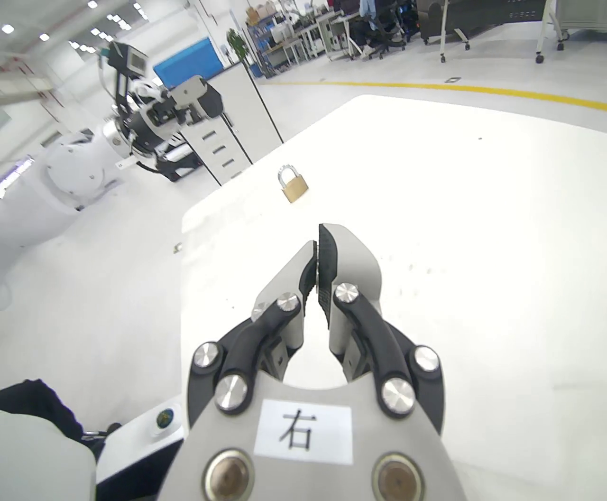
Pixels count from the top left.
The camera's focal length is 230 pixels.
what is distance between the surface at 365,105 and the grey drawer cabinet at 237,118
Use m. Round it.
1.6 m
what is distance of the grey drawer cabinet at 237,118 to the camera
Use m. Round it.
1.8 m
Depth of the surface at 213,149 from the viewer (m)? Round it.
1.9 m
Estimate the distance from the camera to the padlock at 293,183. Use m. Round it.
0.4 m
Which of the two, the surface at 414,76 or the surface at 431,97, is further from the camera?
the surface at 414,76
